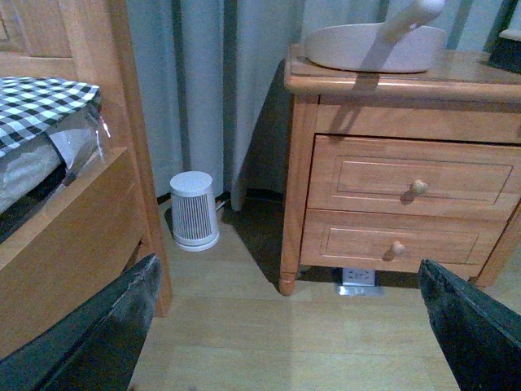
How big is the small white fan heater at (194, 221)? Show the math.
Real span ≈ 22.7 cm
Edge pixels: (188, 171), (198, 251)
Span in pixels = √((198 - 188)² + (251 - 171)²) = 81 px
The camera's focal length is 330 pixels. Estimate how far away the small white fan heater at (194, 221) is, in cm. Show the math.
Distance = focal length × real span / span in pixels = 330 × 22.7 / 81 = 92.5 cm
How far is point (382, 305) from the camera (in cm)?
75.7
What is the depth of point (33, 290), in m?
0.294
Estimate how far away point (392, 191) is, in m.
0.597
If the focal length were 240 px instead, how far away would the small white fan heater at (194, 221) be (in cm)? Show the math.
Distance = focal length × real span / span in pixels = 240 × 22.7 / 81 = 67.3 cm
